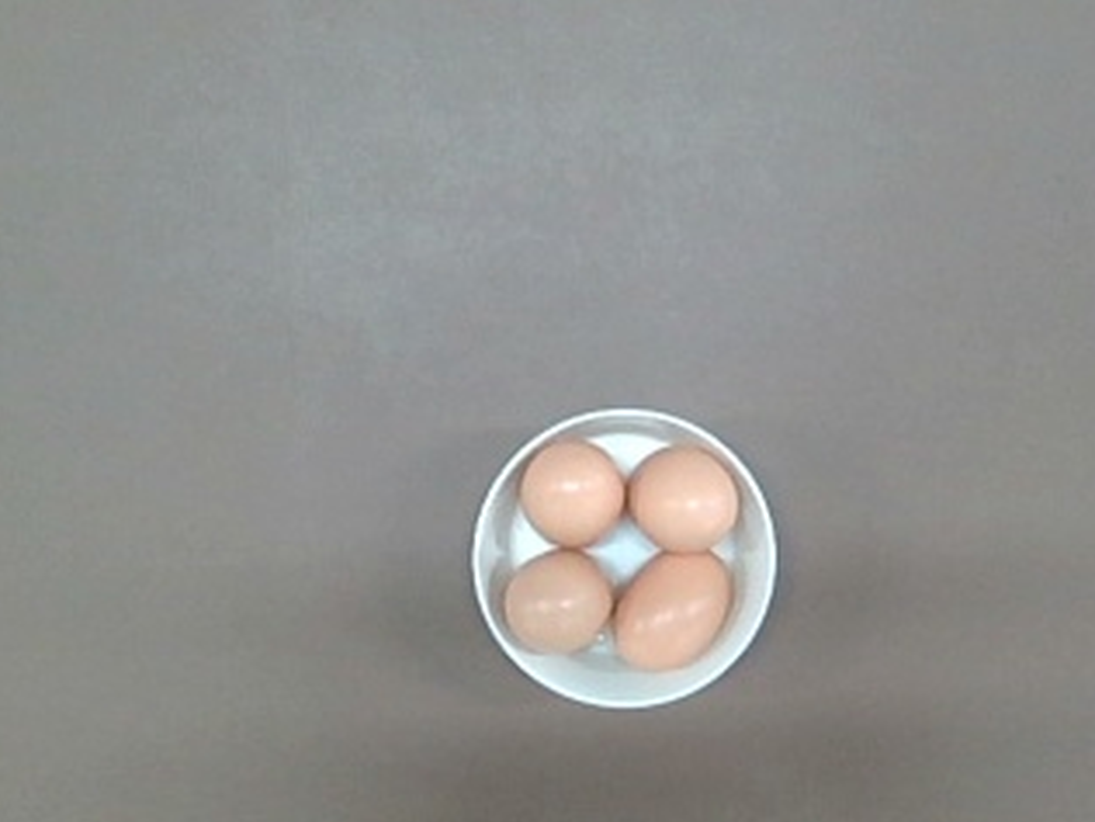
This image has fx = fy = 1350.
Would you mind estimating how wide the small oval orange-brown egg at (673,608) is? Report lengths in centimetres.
4.4 centimetres

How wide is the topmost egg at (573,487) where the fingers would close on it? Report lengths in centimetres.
4.1 centimetres

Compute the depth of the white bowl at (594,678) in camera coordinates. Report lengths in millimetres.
544 millimetres

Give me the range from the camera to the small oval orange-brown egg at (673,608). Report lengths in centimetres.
53.3 centimetres

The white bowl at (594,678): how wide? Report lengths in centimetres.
12.1 centimetres

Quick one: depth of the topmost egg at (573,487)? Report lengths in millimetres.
522 millimetres

